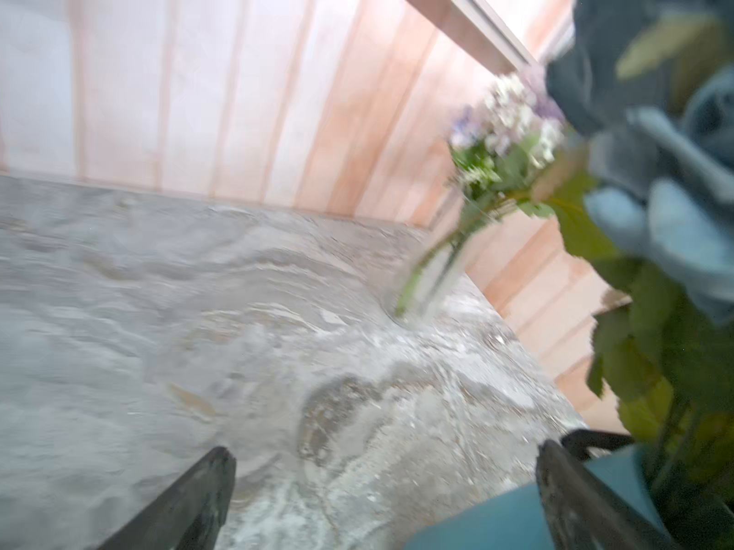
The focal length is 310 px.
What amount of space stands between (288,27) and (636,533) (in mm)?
517

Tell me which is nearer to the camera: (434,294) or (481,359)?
(434,294)

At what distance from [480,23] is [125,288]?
583mm

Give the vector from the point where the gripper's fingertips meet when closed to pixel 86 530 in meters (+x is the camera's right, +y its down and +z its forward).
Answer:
(-0.177, 0.095, 0.103)

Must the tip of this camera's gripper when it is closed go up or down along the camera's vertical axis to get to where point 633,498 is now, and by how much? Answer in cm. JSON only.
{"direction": "down", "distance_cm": 4.6}

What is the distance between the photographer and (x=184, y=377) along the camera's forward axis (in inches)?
11.15

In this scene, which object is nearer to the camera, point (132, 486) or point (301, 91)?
point (132, 486)

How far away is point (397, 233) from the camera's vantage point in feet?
2.263

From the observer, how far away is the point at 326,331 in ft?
1.305

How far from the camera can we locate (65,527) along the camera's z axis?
0.633 feet

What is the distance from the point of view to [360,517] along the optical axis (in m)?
0.267

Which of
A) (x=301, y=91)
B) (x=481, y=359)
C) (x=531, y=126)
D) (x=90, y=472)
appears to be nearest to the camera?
(x=90, y=472)

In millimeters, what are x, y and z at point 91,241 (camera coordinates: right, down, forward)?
(-283, -32, 335)

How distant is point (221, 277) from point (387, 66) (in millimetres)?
399

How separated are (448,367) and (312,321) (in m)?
0.216

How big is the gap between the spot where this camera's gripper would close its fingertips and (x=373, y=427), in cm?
26.1

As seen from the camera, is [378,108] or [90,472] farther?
[378,108]

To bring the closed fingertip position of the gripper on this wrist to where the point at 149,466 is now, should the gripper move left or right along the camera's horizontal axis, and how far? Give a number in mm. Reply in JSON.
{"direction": "left", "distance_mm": 162}

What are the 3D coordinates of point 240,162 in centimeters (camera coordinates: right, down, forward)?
(-19.3, -16.2, 49.1)

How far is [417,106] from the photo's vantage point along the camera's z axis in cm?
58.0

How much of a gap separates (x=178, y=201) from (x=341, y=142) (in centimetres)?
27.3

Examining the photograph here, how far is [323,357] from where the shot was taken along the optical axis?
1.204 ft

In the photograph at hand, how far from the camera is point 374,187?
2.163ft

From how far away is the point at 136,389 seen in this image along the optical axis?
10.24 inches

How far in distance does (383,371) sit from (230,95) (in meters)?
0.397

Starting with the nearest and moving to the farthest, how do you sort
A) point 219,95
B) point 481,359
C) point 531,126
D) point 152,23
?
point 531,126
point 152,23
point 219,95
point 481,359

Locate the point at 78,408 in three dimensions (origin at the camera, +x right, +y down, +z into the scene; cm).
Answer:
(-21.1, 9.2, 23.6)
